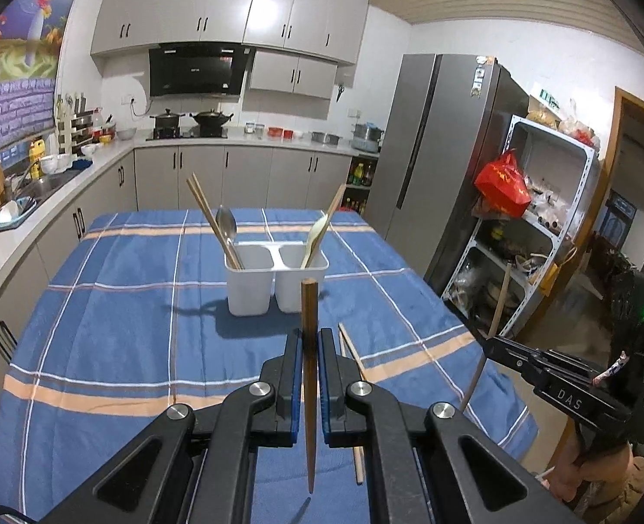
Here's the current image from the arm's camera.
what is distance between the white two-compartment holder at pixel (279, 276) and the table at pixel (117, 325)
(Unit: centimeters) A rough figure will do.
Answer:
27 cm
what is distance between the surface at (104, 193) and the surface at (211, 348)
(Unit: centimeters) A rough figure will do.
Answer:
144 cm
what is distance between the surface at (419, 103) and the surface at (244, 361)
(Unit: centimeters) A rough figure will do.
Answer:
192 cm
what is distance between the surface at (426, 437) and the surface at (403, 239)
(Unit: centimeters) A rough figure will do.
Answer:
191 cm
What depth would a depth sensor at the camera report for the surface at (426, 437)? (Unit: centimeters) A rough figure will do.
Answer:
6 cm
What distance is the white two-compartment holder at pixel (279, 276) from the camera at? (Unit: centimeters) A rough figure will do.
Answer:
38 cm
